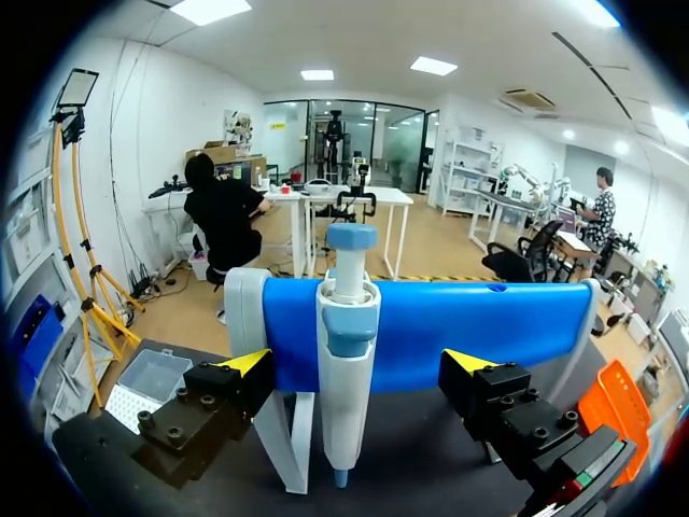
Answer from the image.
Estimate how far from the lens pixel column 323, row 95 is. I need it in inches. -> 164.1 in
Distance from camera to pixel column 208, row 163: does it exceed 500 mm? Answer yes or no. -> Yes
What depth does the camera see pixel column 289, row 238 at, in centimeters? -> 265.2 cm
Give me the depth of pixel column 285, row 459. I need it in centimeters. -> 13.9 cm
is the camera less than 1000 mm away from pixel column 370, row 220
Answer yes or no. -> No
